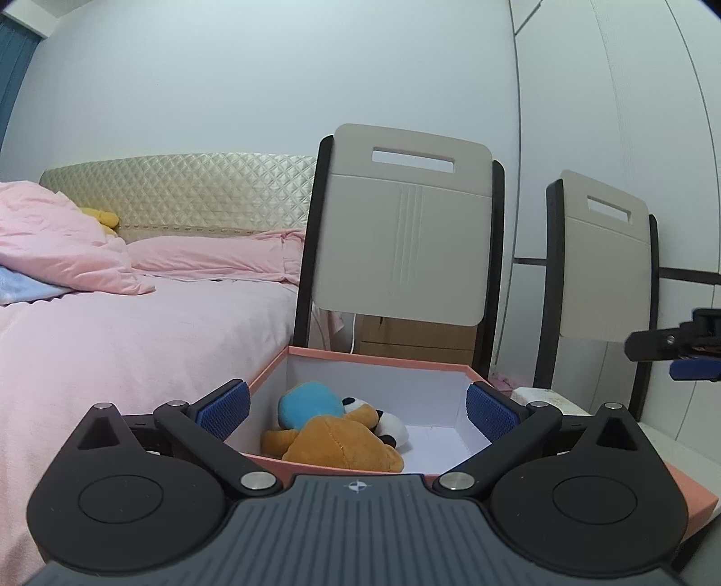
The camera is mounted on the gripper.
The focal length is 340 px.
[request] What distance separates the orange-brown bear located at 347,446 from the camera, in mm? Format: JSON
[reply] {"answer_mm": 316}
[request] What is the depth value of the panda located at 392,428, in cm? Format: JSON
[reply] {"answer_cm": 44.6}
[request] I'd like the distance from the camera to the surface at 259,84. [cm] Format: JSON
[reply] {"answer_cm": 130.2}
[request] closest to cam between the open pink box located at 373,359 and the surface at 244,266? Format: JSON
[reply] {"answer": "open pink box located at 373,359"}
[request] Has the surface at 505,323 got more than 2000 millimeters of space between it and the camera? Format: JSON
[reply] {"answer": false}
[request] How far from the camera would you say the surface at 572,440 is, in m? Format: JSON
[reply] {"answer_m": 0.080}
